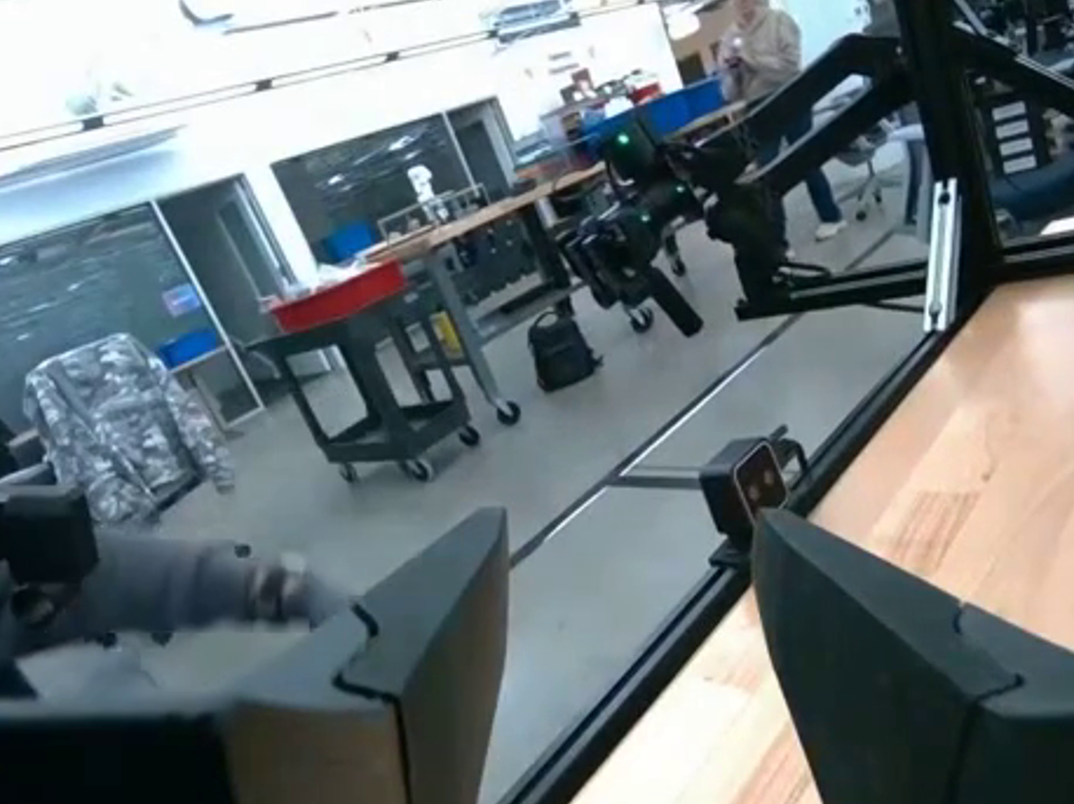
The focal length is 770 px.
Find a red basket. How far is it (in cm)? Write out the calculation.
Position in the image: (350, 296)
Endpoints: (279, 323), (402, 275)
Span in pixels = √((402 − 279)² + (323 − 275)²) = 132 px
Physical span ≈ 58.6 cm
Distance = focal length × physical span ÷ span in pixels = 770 × 58.6 ÷ 132 = 341.8 cm
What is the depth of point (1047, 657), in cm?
6.4
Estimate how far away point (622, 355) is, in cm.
431.0
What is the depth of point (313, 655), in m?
0.066
